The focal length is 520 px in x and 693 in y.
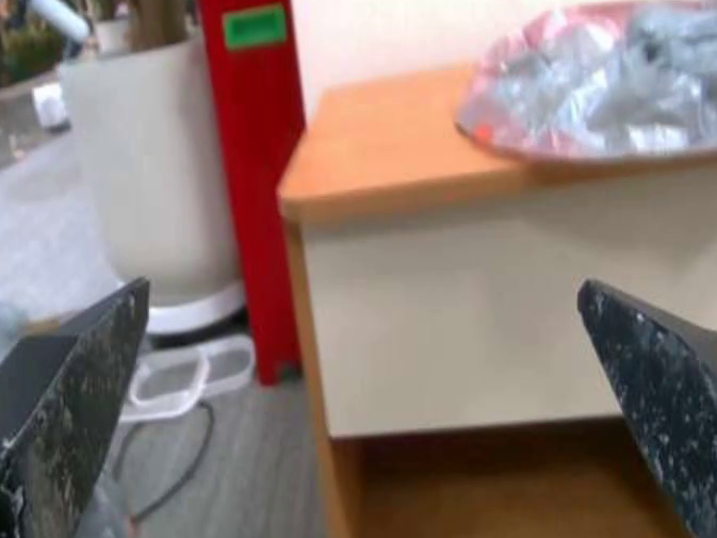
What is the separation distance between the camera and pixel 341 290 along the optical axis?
0.384 meters

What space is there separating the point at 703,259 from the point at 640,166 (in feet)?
0.241

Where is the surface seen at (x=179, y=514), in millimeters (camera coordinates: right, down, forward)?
(-276, 283, 773)

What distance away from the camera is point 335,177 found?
0.375 meters

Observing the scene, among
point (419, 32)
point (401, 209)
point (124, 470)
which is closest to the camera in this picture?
point (401, 209)

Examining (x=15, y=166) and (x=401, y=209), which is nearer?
(x=401, y=209)

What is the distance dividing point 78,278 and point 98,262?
3.63 inches

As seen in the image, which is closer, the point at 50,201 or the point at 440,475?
the point at 440,475

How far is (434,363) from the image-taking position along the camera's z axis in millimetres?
405

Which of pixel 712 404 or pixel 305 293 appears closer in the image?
pixel 712 404

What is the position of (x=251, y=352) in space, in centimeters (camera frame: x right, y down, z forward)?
(-22.2, 12.9, 106.1)

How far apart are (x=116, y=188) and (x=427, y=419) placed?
78.3 centimetres

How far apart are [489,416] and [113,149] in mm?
809

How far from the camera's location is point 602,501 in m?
0.630

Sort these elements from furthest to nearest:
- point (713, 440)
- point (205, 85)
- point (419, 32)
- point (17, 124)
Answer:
point (17, 124)
point (205, 85)
point (419, 32)
point (713, 440)

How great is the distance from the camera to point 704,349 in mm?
95

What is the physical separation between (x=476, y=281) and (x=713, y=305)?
16.0 cm

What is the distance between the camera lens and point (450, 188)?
34.4cm

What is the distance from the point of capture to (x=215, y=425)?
0.925 m

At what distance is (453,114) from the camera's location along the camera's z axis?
46.4 centimetres

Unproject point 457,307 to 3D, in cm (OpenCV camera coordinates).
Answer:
(7.1, 2.1, 38.8)

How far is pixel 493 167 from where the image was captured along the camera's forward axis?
0.342 m

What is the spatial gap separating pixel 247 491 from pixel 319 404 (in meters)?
0.439
